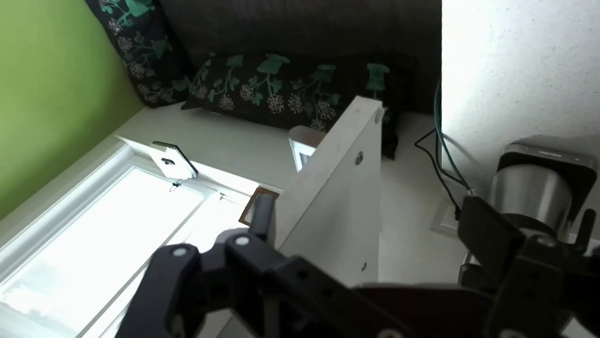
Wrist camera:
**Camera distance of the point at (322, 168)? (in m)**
0.222 metres or so.

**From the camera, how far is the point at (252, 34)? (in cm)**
Around 150.1 centimetres.

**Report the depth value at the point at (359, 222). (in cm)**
Looks like 30.0 centimetres.

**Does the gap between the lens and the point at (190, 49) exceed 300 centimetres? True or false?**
False.

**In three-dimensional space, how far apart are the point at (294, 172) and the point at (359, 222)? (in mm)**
Approximately 991 millimetres.

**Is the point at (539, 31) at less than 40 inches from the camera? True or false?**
True.

